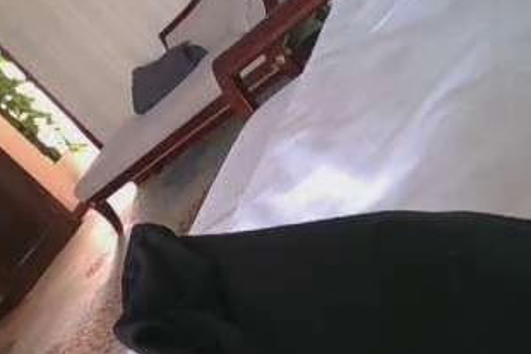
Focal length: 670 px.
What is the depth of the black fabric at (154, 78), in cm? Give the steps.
Physical span ≈ 44.8 cm
Edges: (132, 97), (195, 44)
Apparent span = √((195 - 132)² + (97 - 44)²) = 82 px
Distance from the camera = focal length · physical span / apparent span = 670 · 44.8 / 82 = 366.0 cm
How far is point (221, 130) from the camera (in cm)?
380.8
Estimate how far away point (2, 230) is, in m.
4.713
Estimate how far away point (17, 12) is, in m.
4.057
